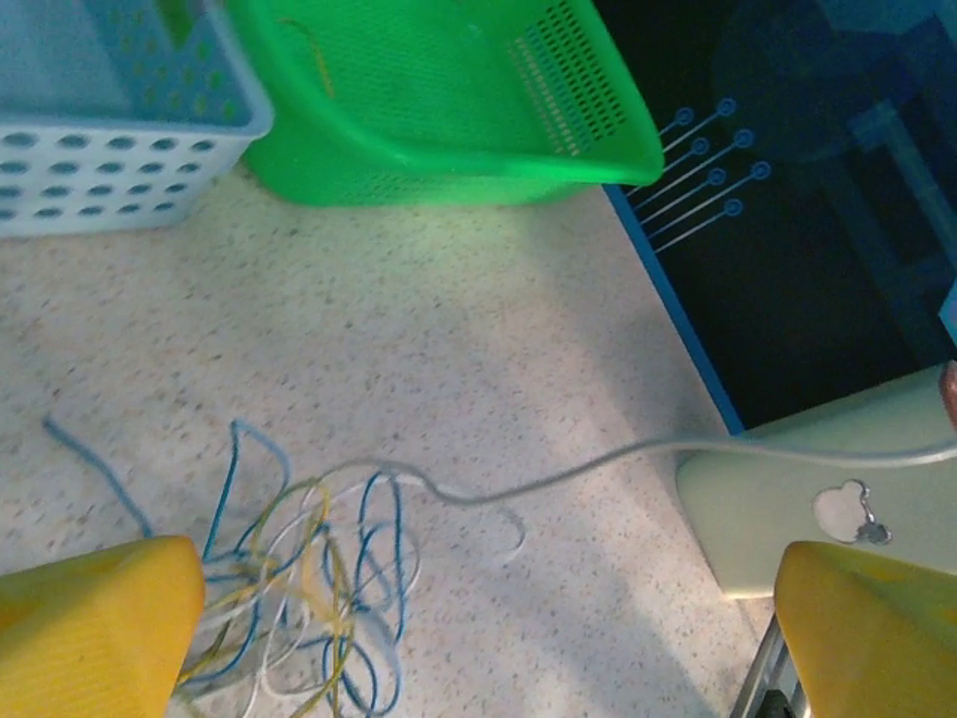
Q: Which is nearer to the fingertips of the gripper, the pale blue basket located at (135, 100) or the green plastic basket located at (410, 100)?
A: the pale blue basket
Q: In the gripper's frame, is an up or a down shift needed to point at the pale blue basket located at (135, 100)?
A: up
